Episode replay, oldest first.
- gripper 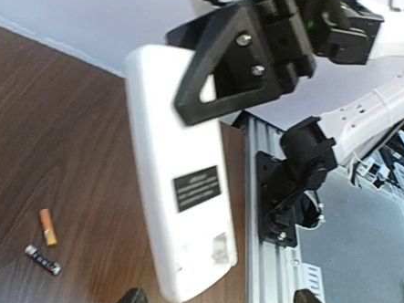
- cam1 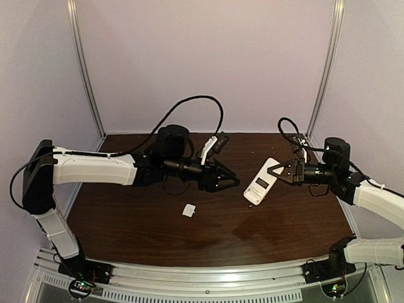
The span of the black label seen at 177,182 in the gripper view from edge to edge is 17 millimetres.
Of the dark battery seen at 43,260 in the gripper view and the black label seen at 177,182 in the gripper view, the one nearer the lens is the black label.
